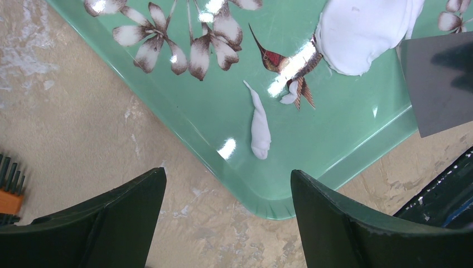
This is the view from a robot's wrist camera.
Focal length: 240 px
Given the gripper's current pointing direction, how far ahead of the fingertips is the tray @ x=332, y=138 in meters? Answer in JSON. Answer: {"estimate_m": 0.063}
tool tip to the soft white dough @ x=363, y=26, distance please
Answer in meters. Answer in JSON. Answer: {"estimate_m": 0.152}
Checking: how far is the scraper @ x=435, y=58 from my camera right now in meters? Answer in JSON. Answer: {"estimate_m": 0.191}
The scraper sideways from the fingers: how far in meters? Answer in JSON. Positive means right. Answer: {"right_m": 0.166}
